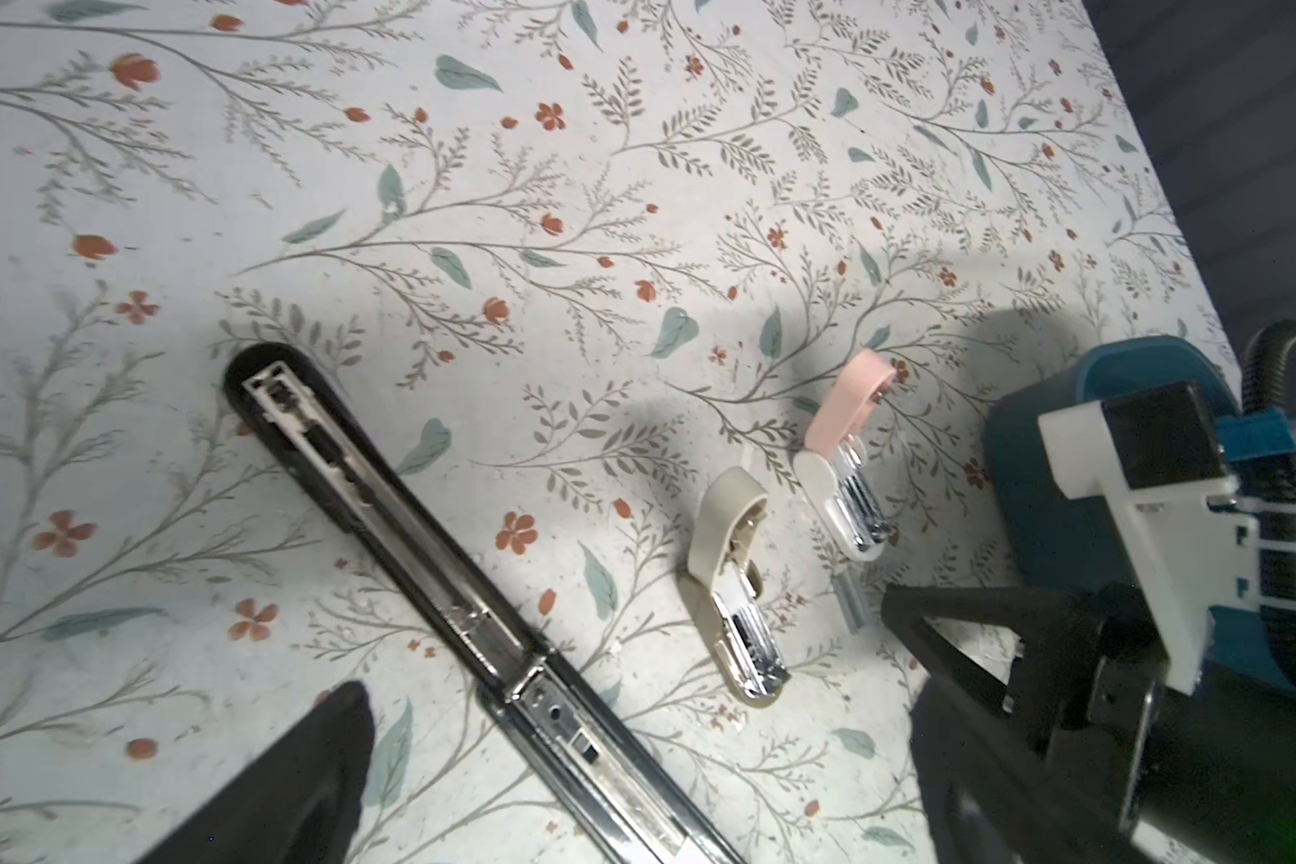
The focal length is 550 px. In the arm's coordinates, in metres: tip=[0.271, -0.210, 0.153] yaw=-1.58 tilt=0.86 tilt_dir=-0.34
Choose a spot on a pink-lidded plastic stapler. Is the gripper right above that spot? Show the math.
Pink-lidded plastic stapler: at (846, 414)
Where the gripper would land: (519, 657)
Gap right in the image ≈ 0.133 m
Gap up in the image ≈ 0.090 m
Image right, in the arm's axes = (cos(yaw), sin(yaw)) = (cos(-1.58), sin(-1.58)) = (-0.009, -1.000)
Image up, in the arm's axes = (-sin(yaw), cos(yaw)) = (1.000, -0.009)
Move = gap right × image right + gap up × image up = 0.133 × (-0.009, -1.000) + 0.090 × (1.000, -0.009) = (0.089, -0.134) m
Target = tip + move = (0.271, -0.210) + (0.089, -0.134) = (0.360, -0.344) m
Distance to move = √(0.089² + (-0.134)²) = 0.161 m
Lined up (within 0.02 m)? 0.161 ≥ 0.02, so no
